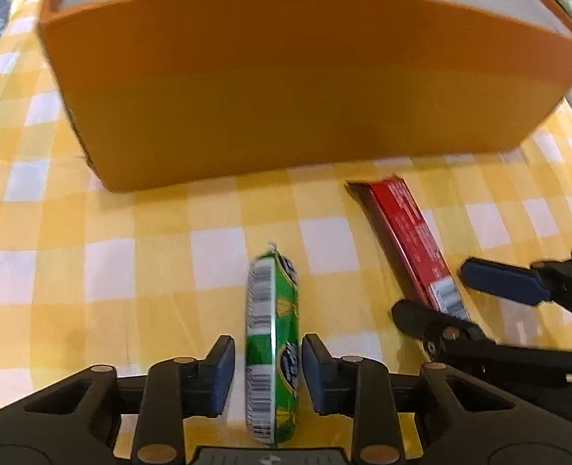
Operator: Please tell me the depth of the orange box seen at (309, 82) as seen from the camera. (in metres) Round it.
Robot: 0.15 m.
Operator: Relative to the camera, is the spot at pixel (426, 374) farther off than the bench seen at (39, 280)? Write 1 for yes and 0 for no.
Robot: 0
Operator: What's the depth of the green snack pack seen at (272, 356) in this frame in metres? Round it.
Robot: 0.14 m.
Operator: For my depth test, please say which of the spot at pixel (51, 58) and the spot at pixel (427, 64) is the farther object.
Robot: The spot at pixel (427, 64).
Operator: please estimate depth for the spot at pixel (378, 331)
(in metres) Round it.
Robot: 0.18 m.
